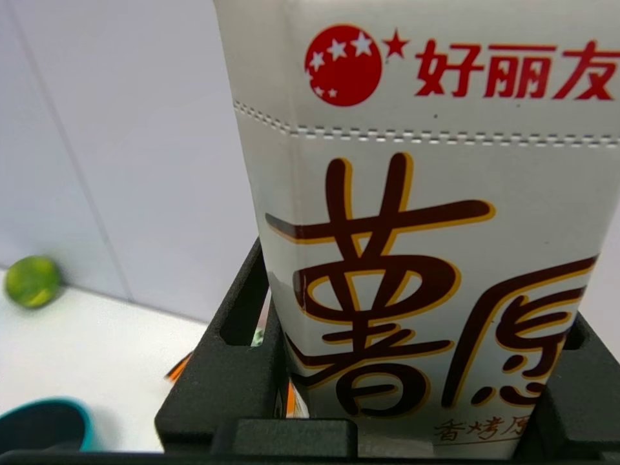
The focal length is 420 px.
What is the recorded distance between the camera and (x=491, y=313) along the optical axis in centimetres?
5.9

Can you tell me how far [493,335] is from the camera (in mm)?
61

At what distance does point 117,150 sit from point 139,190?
4.8 cm

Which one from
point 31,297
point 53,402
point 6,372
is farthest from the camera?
point 31,297

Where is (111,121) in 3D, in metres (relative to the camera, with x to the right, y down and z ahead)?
(-0.204, -0.115, 0.454)

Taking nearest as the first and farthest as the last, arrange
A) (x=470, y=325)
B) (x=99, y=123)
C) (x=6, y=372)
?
1. (x=470, y=325)
2. (x=99, y=123)
3. (x=6, y=372)

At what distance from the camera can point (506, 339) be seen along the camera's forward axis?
0.200ft

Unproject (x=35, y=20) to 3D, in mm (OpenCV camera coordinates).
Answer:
(-261, -203, 426)

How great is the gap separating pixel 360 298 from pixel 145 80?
0.410m

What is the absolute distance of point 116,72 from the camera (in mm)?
415

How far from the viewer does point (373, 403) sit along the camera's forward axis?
0.240 ft

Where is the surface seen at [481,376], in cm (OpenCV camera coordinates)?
(2.8, 2.4, 6.6)

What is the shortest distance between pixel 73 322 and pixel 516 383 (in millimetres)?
666

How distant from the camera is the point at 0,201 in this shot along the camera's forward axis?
2.087 feet

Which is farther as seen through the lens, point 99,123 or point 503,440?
point 99,123

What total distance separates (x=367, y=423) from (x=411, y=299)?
0.031m

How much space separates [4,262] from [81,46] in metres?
0.493

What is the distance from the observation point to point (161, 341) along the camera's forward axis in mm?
560

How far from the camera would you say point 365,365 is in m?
0.068

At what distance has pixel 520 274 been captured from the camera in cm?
5.5

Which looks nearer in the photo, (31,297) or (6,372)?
(6,372)

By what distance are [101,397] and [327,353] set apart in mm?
508

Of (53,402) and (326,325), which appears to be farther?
(53,402)
